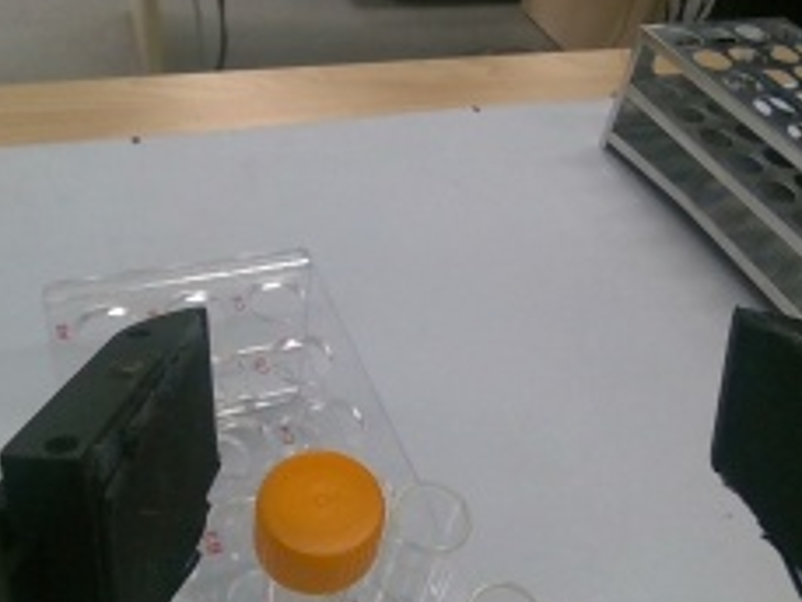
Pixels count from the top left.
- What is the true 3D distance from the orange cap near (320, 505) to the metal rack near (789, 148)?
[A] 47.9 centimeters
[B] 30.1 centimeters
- B
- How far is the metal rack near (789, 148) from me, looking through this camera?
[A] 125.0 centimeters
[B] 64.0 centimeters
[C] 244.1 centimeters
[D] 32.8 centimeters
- D
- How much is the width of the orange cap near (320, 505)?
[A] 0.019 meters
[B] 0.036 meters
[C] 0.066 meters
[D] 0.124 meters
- A
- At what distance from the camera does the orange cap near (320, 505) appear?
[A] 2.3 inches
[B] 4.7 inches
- B
